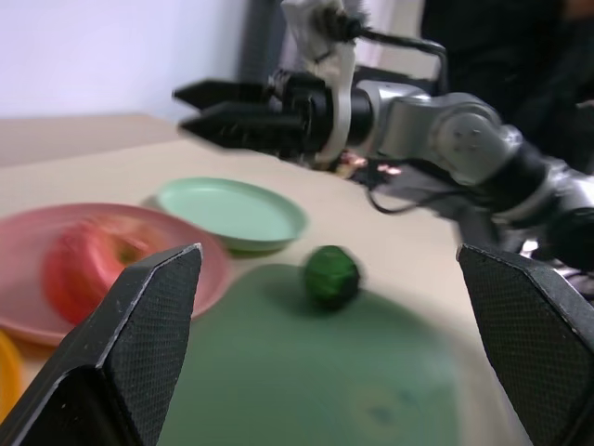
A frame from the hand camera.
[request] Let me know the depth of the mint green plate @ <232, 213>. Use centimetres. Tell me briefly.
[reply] From the lens, the mint green plate @ <232, 213> is about 48.9 centimetres away.
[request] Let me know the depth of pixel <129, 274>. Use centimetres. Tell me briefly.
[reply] From the lens, pixel <129, 274> is about 7.4 centimetres away.
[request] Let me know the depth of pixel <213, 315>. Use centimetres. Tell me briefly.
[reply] From the lens, pixel <213, 315> is about 29.3 centimetres away.
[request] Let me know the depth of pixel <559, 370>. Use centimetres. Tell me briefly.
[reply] From the lens, pixel <559, 370> is about 6.3 centimetres away.
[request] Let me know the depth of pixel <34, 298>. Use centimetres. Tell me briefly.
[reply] From the lens, pixel <34, 298> is about 25.2 centimetres away.
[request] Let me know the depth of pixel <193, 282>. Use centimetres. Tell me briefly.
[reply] From the lens, pixel <193, 282> is about 9.3 centimetres away.
